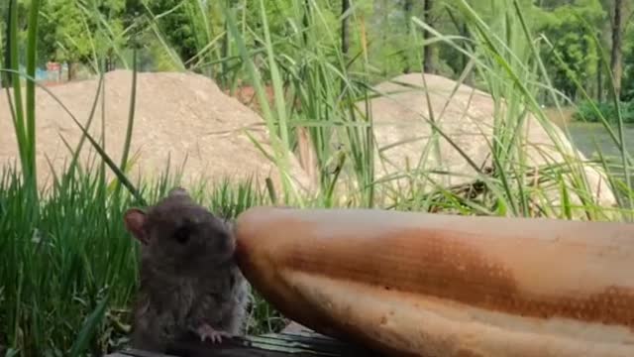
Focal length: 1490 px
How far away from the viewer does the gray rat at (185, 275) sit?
101.7 centimetres.
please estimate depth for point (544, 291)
95.6 centimetres.
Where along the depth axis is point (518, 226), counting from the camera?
97.1 centimetres.
